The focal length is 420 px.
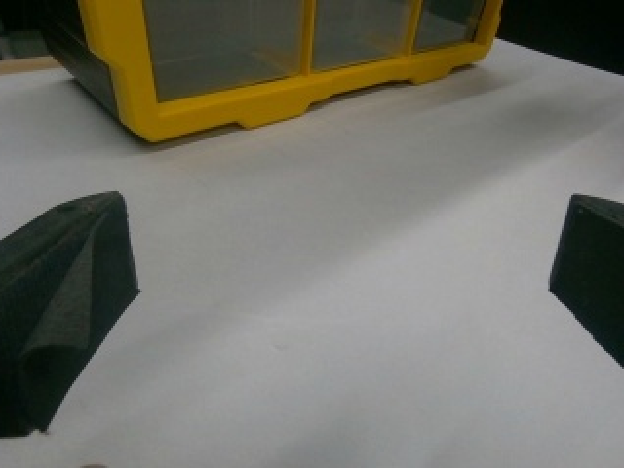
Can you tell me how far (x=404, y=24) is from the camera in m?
0.361

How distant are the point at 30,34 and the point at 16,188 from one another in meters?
1.344

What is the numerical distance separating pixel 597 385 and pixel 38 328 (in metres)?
0.181

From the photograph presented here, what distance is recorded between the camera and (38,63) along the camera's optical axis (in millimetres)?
362

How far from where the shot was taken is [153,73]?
23.7cm

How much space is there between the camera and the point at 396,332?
0.553ft

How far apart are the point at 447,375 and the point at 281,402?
0.203 feet

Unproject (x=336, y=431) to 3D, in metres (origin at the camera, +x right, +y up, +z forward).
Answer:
(0.008, -0.064, 0.135)

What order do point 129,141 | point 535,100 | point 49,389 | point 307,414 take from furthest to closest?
point 535,100, point 129,141, point 307,414, point 49,389

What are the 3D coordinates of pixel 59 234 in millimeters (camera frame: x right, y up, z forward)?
(-40, 0, 68)

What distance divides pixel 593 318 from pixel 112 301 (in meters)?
0.093

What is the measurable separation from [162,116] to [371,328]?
0.175 metres

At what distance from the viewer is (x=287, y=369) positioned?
0.496ft

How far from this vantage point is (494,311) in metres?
0.182

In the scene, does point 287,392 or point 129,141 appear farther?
point 129,141

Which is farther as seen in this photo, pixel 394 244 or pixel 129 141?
pixel 129 141

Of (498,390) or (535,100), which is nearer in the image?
(498,390)

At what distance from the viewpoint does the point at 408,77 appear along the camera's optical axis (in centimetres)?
38.4

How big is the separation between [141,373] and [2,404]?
9.2 centimetres

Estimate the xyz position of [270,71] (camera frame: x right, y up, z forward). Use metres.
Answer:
(-0.029, 0.114, 0.294)

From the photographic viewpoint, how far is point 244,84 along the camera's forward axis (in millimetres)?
287

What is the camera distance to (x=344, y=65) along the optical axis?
33.8cm

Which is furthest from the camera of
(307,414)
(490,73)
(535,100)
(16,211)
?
(490,73)
